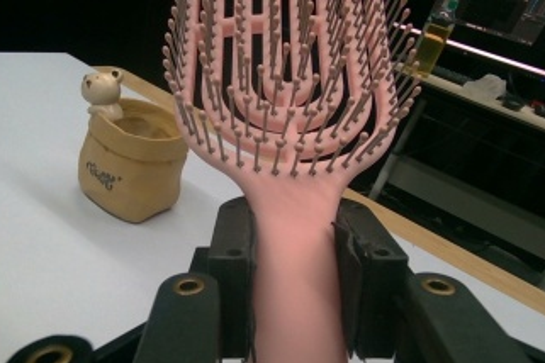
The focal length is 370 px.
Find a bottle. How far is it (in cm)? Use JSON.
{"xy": [440, 21], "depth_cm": 107.5}
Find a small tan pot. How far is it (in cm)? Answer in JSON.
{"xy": [133, 153], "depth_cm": 26.2}
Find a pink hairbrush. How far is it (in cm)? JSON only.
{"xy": [253, 131], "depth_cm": 9.2}
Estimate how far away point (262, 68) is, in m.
0.094
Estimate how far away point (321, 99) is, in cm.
9.3
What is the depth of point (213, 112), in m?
0.097
